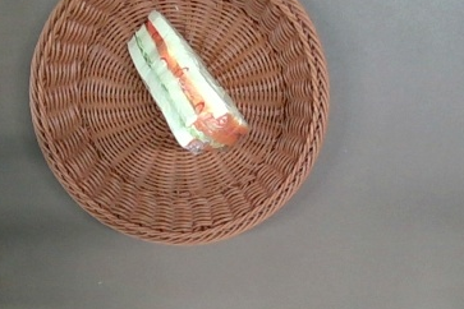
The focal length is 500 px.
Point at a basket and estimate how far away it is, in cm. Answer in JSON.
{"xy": [105, 203], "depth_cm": 52.9}
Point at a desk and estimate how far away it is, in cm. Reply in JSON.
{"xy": [412, 69], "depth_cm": 51.9}
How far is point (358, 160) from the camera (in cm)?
54.8
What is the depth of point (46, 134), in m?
0.503
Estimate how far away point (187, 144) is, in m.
0.414
